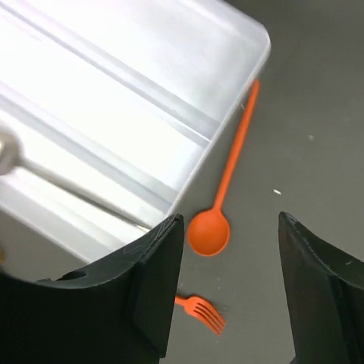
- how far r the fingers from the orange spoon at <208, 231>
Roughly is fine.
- 16 centimetres
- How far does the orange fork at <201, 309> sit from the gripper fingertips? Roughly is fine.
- 21 centimetres
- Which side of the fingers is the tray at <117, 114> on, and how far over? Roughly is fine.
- Left by 11 centimetres
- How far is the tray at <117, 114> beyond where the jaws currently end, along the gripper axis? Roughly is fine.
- 16 centimetres
